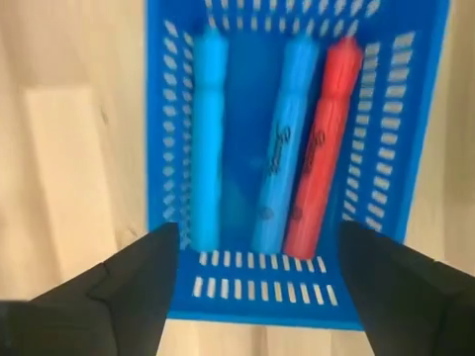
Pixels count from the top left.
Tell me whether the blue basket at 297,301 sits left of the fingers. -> Nope.
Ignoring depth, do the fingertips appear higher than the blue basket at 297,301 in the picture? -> Yep.
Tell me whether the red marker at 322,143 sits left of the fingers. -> Nope.
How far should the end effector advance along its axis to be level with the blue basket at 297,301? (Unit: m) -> 0.036
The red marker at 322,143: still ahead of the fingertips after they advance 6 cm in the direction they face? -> Yep.
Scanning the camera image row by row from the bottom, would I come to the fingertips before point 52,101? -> Yep.
